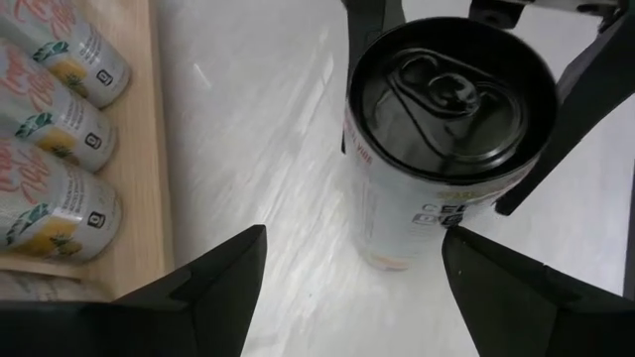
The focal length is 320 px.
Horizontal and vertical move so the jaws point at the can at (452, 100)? Just 28 mm right and 46 mm up.
